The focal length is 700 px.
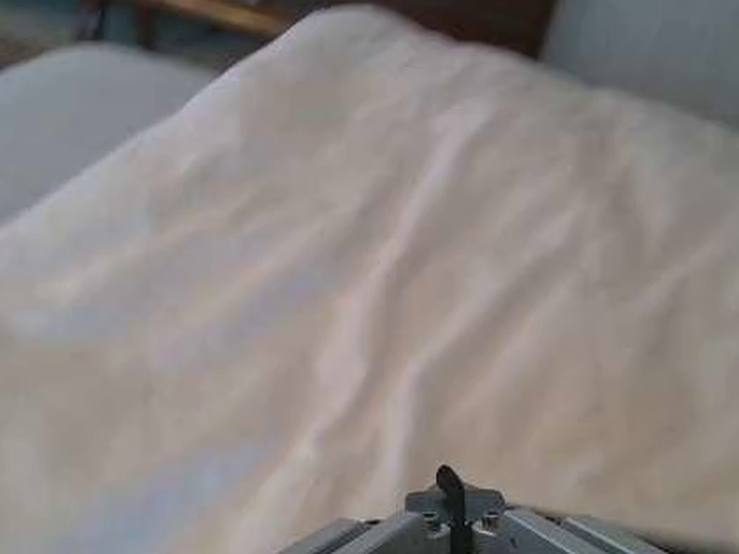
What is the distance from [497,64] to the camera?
1272 millimetres

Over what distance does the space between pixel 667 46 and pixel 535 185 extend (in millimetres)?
2711

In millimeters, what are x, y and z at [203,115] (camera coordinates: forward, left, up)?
(767, 174, 170)

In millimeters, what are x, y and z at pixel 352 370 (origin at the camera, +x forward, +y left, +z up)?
(475, 11, -64)

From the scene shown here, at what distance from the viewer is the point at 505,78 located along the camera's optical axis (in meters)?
1.203

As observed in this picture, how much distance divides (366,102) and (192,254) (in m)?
0.513

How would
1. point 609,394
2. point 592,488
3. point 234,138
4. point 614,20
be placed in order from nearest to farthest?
point 592,488
point 609,394
point 234,138
point 614,20

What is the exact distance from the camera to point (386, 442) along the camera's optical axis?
1.372 feet

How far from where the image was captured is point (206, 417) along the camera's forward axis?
1.343ft

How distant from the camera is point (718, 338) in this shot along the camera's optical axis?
0.615 m

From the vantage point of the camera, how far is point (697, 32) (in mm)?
3058

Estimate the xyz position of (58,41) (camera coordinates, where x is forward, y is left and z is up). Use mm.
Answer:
(2724, 1141, 864)

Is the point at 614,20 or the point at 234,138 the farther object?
the point at 614,20

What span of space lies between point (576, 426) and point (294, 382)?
19.4 centimetres

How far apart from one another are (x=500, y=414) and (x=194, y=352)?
0.678ft

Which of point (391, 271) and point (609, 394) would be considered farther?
point (391, 271)

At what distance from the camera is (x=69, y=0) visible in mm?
3117

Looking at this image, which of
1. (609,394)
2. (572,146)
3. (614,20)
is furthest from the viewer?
(614,20)

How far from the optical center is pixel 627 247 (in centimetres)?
73.6

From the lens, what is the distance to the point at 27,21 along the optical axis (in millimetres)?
2846

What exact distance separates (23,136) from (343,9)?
0.611 m

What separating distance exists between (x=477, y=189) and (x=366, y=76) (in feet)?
1.265

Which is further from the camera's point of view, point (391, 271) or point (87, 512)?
point (391, 271)
